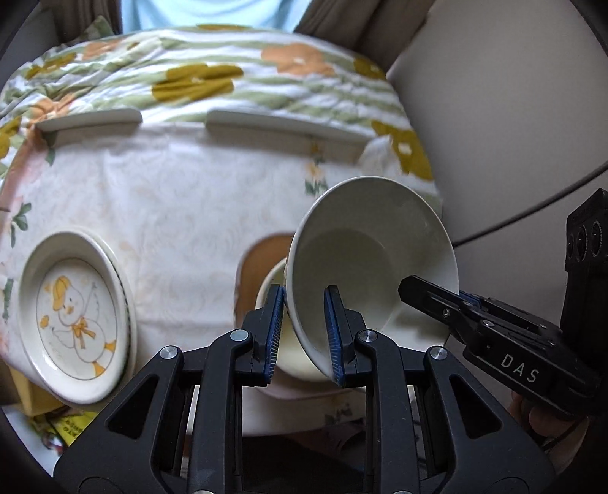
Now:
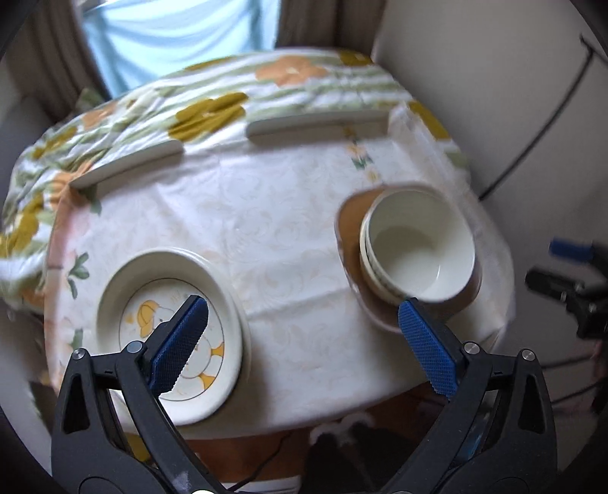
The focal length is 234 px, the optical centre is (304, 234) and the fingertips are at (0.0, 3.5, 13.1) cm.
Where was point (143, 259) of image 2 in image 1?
[63, 237]
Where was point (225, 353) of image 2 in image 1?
[115, 351]
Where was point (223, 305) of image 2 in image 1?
[117, 307]
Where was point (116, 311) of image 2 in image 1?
[38, 276]
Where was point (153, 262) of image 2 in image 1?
[70, 242]
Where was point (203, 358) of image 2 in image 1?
[98, 348]
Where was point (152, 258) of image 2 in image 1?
[69, 238]
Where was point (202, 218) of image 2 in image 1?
[131, 204]
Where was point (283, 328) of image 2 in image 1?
[174, 342]
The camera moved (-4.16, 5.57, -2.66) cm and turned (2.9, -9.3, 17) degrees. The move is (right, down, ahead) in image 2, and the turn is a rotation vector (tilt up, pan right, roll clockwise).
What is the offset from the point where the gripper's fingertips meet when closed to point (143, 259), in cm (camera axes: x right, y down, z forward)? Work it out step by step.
Same point in image 1: (63, 237)
Lens distortion: too large to triangulate
Depth by eye ≈ 22.0 cm
Right of the camera ≈ -18.2 cm
Down from the camera ≈ 2.9 cm
Offset = (right, down, depth) - fingertips = (-18.2, 2.9, 22.0) - (0.0, 3.5, 13.1) = (-18.2, -0.6, 8.9) cm
Between the fingers? no
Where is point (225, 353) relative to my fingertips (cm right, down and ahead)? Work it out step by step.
Same point in image 1: (115, 351)
Lens distortion: too large to triangulate
Depth by eye ≈ 19.6 cm
Right of the camera ≈ -7.6 cm
Down from the camera ≈ 11.6 cm
Offset = (right, down, depth) - fingertips = (-7.6, 11.6, 19.6) - (0.0, 3.5, 13.1) = (-7.6, 8.1, 6.5) cm
Between the fingers? no
